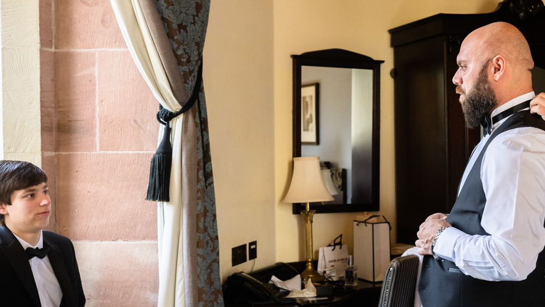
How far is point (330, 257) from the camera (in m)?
3.71
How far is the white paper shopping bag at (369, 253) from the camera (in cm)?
365.8
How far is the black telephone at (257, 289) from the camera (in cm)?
303.3
